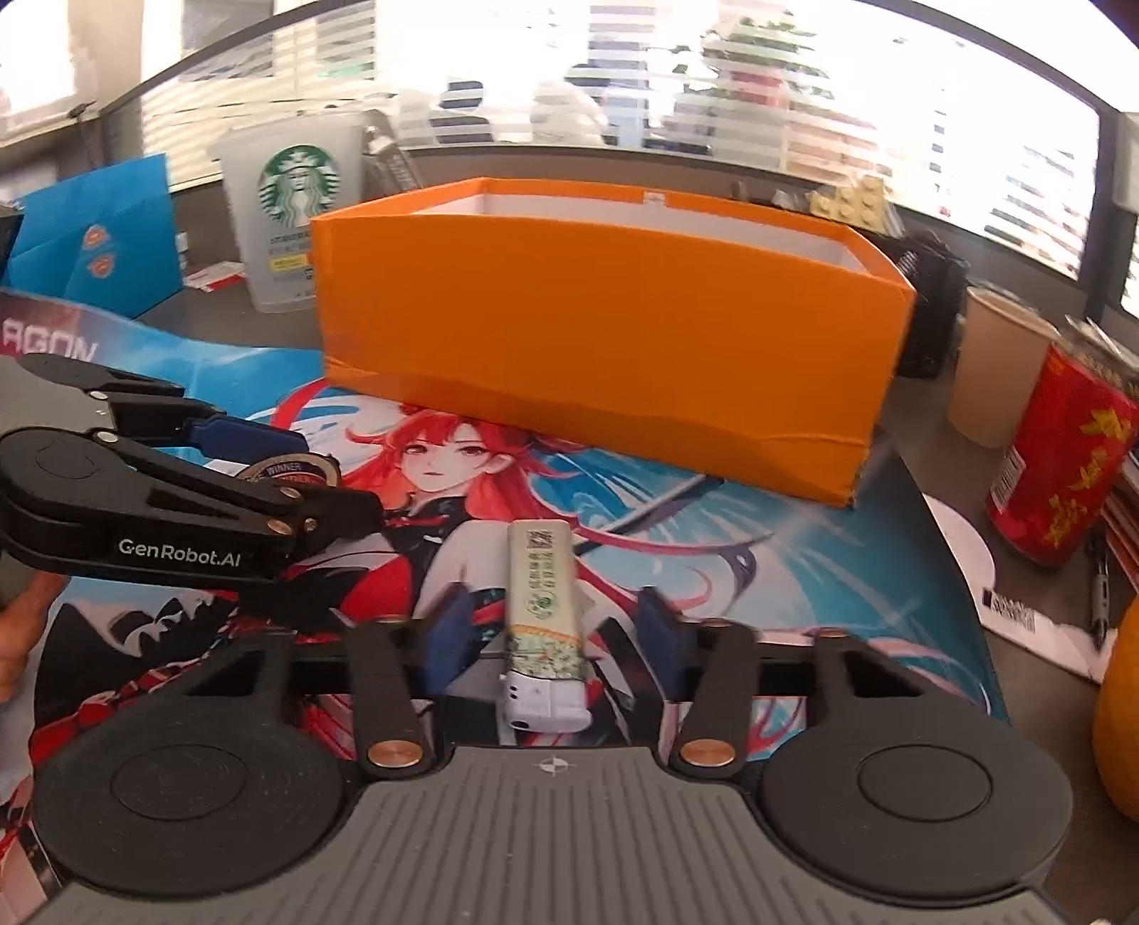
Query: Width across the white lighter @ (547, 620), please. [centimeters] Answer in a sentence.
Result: Width-wise, the white lighter @ (547, 620) comes in at 2 cm.
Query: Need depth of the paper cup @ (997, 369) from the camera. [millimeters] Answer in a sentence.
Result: Relative to the camera, the paper cup @ (997, 369) sits at a depth of 248 mm.
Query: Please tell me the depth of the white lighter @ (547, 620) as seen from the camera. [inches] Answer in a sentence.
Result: The z-distance from the camera to the white lighter @ (547, 620) is 6 in.
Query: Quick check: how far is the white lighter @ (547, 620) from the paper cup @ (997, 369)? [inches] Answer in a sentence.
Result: The white lighter @ (547, 620) and the paper cup @ (997, 369) are 13 in apart.
